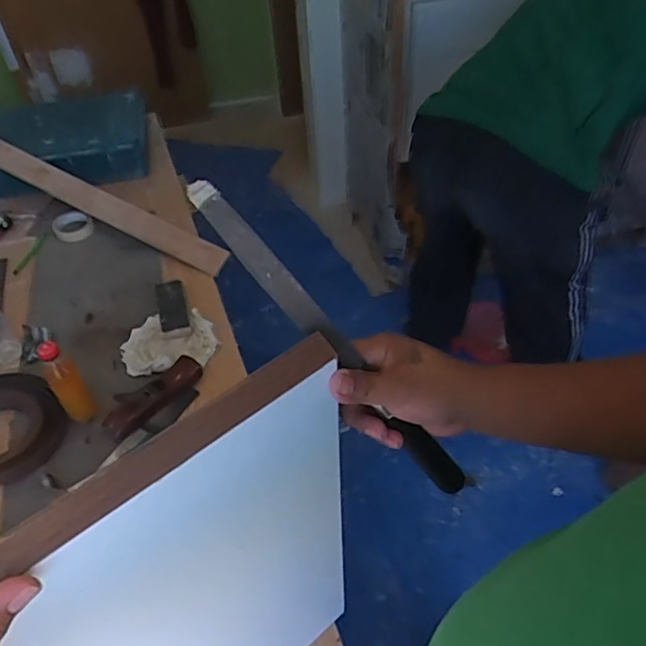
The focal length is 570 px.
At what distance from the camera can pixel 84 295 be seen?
126.7cm

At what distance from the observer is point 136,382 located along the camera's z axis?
107.9 centimetres

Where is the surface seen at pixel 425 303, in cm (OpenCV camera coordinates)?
(32.8, -6.2, 182.9)

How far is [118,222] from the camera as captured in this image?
4.510 ft

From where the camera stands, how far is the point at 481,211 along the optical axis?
1172mm

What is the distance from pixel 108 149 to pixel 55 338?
2.049ft

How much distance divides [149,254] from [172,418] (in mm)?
458

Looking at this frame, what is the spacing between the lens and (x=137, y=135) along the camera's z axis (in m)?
1.594

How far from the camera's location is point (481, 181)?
1.133 m

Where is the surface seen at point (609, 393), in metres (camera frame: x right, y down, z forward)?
(0.209, 0.052, 0.413)

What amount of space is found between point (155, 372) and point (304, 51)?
158.0 cm

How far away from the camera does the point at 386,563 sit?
4.531 ft

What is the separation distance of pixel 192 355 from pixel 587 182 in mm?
922

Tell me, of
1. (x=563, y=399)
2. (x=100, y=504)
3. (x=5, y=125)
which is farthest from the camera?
(x=5, y=125)

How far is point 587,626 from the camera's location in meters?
0.254

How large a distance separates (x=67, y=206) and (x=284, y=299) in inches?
47.93

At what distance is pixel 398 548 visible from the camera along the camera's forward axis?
140.2 cm

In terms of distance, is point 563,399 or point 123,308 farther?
point 123,308

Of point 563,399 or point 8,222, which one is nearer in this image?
point 563,399

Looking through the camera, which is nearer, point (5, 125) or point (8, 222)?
point (8, 222)

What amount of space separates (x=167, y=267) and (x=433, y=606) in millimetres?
1009

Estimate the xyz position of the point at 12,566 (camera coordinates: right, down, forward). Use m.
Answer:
(-0.160, 0.126, 0.293)

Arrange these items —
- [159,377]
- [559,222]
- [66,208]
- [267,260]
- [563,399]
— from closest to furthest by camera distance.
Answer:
[267,260] < [563,399] < [159,377] < [559,222] < [66,208]
